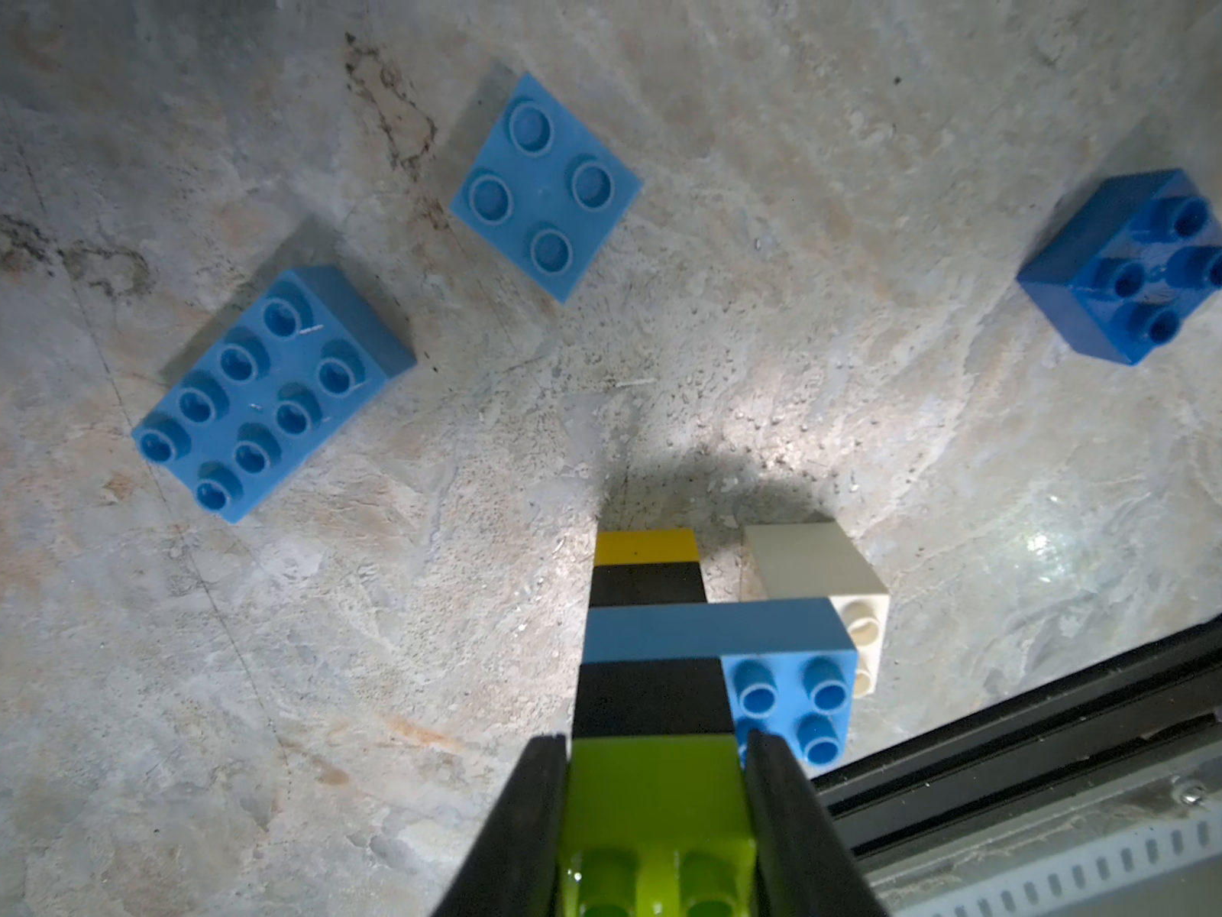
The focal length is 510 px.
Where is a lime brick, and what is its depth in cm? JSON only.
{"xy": [654, 793], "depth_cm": 7.3}
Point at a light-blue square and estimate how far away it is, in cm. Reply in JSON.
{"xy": [545, 186], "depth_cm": 10.5}
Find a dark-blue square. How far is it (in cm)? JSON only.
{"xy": [1129, 266], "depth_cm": 11.7}
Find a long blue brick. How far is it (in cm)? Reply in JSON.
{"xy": [273, 392], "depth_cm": 12.1}
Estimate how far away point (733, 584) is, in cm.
16.8
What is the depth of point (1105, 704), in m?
0.20
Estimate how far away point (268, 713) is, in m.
0.18
